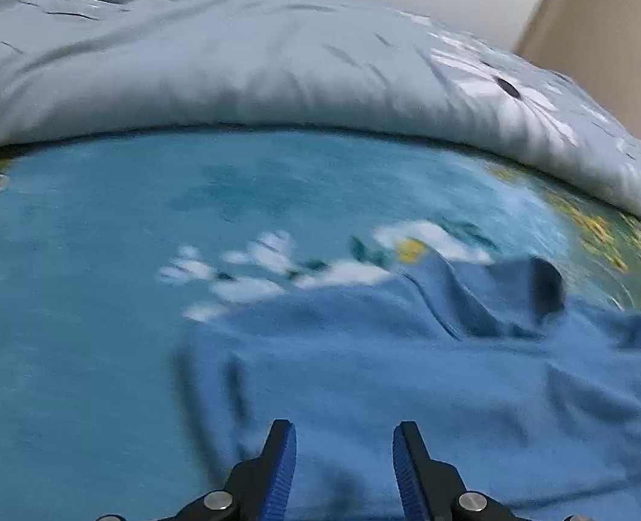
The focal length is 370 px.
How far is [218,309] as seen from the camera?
20.6 cm

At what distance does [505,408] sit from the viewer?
16.9cm

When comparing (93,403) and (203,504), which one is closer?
(203,504)

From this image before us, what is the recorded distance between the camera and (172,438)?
0.15 meters

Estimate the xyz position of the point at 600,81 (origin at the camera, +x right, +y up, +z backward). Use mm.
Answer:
(2004, 1473, -1967)

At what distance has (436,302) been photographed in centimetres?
22.1

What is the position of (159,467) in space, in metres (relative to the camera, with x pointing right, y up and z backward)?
(-0.076, -0.090, -0.140)

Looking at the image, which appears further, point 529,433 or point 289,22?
point 289,22

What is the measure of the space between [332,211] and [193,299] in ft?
0.41

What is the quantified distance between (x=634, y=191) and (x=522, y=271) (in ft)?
1.39

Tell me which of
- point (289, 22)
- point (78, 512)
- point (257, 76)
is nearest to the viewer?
point (78, 512)

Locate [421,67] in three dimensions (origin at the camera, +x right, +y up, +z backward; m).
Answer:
(0.114, 0.236, -0.391)

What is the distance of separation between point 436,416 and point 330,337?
68mm

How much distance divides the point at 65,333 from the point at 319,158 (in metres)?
0.24

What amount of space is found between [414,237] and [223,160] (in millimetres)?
167

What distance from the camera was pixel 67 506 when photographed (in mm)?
113

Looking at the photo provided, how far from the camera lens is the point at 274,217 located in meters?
0.27

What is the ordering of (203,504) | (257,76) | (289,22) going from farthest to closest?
1. (289,22)
2. (257,76)
3. (203,504)

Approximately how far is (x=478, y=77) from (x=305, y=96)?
24.2 cm

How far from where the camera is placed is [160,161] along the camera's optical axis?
0.938 feet

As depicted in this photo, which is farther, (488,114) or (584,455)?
(488,114)

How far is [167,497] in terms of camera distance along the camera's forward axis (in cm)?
13.1

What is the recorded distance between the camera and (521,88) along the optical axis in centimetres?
43.1
